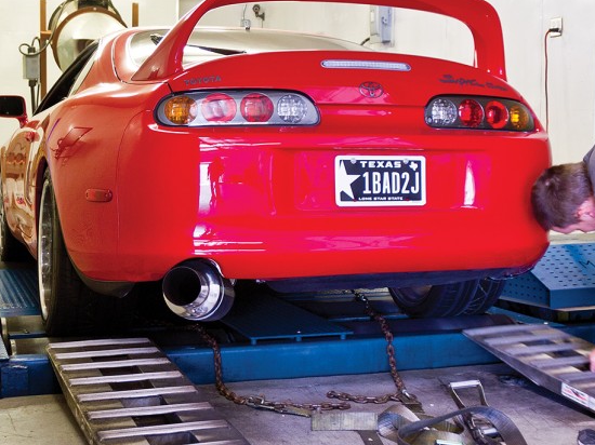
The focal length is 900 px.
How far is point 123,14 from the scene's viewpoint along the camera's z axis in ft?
44.5

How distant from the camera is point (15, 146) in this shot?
4746 mm

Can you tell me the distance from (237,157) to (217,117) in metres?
0.14

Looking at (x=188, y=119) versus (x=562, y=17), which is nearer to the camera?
(x=188, y=119)

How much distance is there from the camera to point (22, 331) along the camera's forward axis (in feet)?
12.2

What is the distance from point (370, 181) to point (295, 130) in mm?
294

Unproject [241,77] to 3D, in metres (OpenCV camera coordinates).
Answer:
(-0.17, -0.44, 2.75)

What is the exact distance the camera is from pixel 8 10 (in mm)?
12956

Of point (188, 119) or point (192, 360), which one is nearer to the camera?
point (188, 119)

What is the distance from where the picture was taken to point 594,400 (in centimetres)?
304

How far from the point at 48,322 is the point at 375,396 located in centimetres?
132

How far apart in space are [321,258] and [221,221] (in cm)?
34

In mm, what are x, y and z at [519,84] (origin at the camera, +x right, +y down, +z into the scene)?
(2110, -1309, 8491)

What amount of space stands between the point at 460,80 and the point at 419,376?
129cm

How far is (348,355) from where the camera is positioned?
3599 mm

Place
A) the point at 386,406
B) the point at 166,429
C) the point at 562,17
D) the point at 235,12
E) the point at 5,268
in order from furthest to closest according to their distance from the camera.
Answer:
the point at 235,12
the point at 562,17
the point at 5,268
the point at 386,406
the point at 166,429

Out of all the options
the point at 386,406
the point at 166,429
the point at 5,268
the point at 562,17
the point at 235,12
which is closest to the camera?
the point at 166,429

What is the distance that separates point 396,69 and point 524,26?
5736 mm

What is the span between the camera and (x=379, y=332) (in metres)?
3.72

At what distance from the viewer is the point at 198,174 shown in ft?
8.83

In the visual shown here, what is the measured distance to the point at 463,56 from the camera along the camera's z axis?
9409 mm

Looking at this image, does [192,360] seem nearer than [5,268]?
Yes

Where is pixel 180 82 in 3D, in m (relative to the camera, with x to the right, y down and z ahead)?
(-0.35, -0.42, 2.75)
